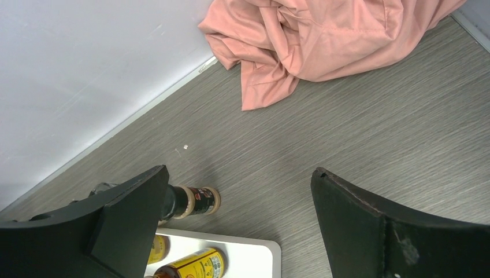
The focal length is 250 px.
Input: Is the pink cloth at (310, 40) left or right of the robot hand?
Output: Right
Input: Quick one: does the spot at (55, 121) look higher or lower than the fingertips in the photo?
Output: Higher
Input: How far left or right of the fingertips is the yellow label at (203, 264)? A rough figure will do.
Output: 4 cm left
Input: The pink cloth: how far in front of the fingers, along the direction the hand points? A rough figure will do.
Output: 19 cm
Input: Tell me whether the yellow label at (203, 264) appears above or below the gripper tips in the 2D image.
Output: Below
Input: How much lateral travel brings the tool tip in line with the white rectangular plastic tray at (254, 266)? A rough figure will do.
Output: 2 cm right
